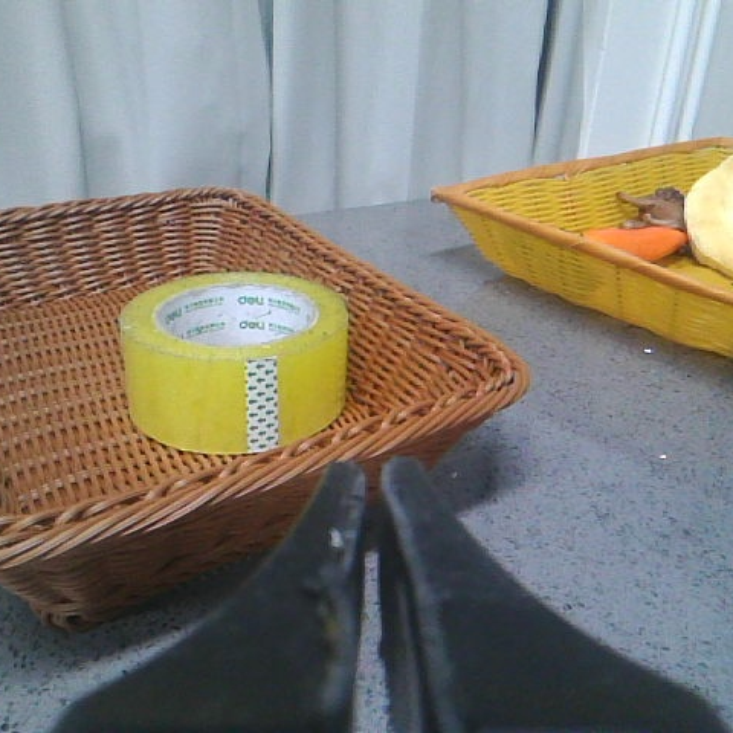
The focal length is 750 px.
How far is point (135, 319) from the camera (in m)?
0.36
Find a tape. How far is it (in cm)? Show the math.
Position in the image: (235, 355)
Endpoints: (124, 362), (345, 362)
Apparent size = 345 - 124 = 221 px
Real size ~ 10.4 cm
Depth = focal length * real size / apparent size = 750 * 10.4 / 221 = 35.3 cm
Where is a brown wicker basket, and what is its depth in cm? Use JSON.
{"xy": [28, 484], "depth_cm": 32.9}
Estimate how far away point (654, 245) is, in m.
0.59
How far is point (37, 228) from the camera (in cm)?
49.0
